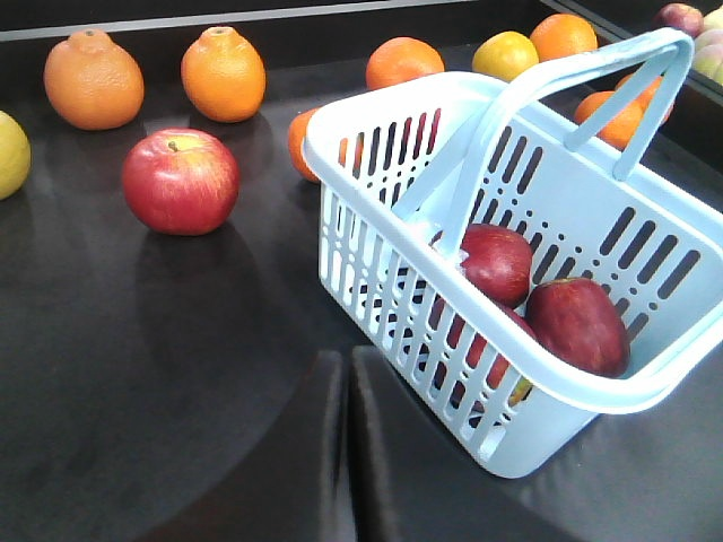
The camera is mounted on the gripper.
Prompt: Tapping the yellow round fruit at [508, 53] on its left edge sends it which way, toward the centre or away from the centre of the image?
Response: Away from the centre

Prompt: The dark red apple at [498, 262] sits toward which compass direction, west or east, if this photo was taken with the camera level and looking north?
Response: East

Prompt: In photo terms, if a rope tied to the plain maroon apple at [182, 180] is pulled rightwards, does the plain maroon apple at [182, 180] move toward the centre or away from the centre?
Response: Toward the centre

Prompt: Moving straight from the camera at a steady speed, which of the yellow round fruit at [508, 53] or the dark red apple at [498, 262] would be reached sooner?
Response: The dark red apple

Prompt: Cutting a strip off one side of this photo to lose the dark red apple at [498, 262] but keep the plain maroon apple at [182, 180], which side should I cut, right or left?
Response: Right

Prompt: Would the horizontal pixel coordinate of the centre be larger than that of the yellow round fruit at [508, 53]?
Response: No

